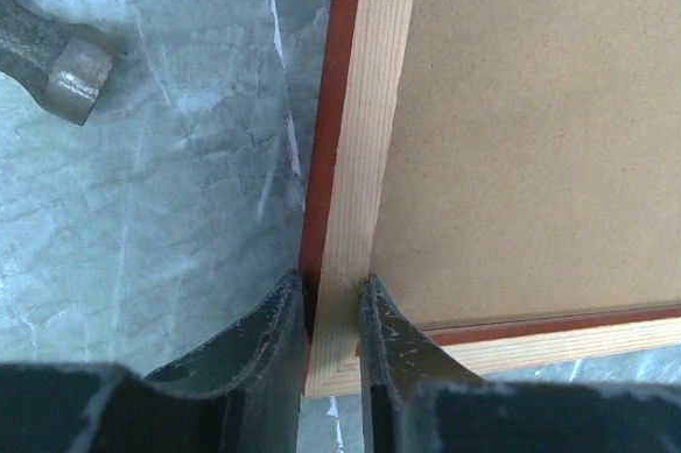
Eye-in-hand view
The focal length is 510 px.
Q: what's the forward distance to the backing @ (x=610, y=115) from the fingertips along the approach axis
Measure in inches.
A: 2.2 inches
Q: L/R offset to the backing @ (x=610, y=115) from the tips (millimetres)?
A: right 92 millimetres
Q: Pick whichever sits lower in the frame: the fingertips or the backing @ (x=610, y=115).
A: the fingertips
